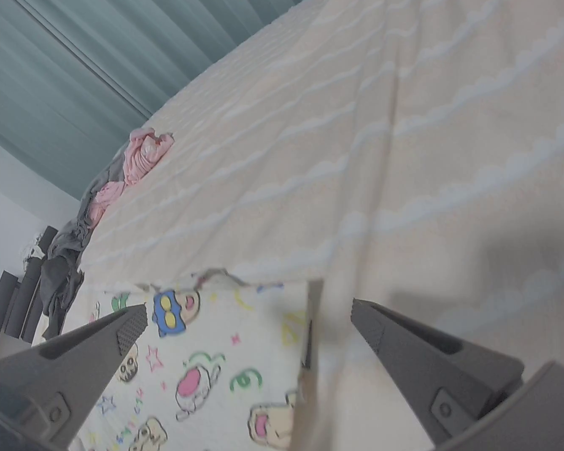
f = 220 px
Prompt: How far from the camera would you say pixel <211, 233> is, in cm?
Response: 24.2

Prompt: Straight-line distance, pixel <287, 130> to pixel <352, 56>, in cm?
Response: 15.7

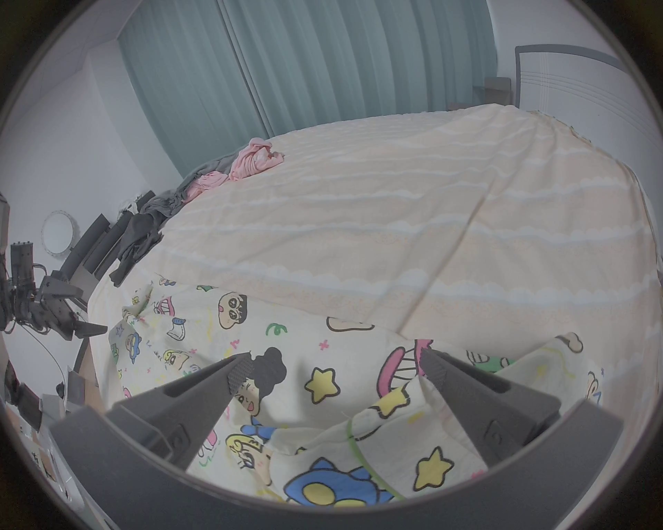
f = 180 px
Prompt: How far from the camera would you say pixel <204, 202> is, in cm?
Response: 48.1

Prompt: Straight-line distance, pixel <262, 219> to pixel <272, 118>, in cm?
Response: 146.5

